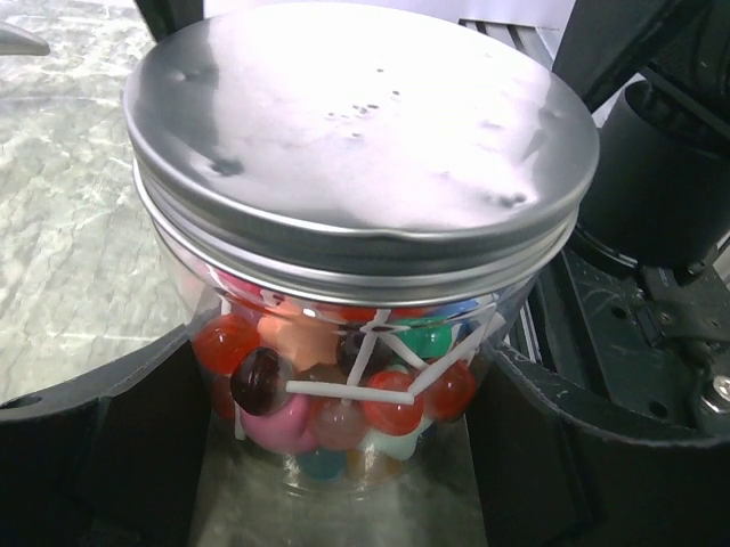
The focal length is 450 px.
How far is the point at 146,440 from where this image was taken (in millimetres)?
86

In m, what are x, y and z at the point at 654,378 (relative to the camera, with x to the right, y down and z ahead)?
(0.101, 0.036, 0.154)

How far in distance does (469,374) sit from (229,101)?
72 mm

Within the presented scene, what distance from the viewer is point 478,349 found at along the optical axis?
9.1 centimetres

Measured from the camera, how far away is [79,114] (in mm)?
251

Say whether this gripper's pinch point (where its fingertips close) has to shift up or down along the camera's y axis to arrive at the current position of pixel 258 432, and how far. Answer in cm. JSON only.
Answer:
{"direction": "down", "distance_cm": 1.9}

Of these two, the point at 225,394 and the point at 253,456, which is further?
the point at 253,456

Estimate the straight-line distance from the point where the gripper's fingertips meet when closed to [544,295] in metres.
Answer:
0.090

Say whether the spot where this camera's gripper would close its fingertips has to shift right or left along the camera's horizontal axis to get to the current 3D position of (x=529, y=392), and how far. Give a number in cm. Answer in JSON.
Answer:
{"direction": "right", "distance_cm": 3.8}

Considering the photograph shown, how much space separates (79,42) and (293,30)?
1.016ft

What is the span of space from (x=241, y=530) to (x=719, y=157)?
18.8 cm

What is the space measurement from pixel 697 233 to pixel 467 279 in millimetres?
153

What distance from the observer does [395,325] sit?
7.1 centimetres

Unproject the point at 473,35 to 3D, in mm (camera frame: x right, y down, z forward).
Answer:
(25, -55, 101)

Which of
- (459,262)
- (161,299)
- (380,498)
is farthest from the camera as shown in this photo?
(161,299)

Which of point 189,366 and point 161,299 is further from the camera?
point 161,299

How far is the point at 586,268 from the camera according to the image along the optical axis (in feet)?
0.613

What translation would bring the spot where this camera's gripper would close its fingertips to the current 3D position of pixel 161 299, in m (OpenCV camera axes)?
(-0.071, -0.009, 0.021)

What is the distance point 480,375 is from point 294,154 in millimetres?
68

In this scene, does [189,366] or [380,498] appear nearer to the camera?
[189,366]

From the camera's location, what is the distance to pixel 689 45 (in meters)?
0.121

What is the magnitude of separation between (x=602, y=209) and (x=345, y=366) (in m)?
0.146

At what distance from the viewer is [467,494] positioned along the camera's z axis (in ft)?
0.436

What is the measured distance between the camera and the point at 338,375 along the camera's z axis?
0.084 m

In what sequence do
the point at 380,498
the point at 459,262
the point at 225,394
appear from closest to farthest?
the point at 459,262 → the point at 225,394 → the point at 380,498

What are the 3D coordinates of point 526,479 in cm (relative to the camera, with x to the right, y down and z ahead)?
(3.0, 3.7, 8.1)

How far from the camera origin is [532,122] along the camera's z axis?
7.7 centimetres
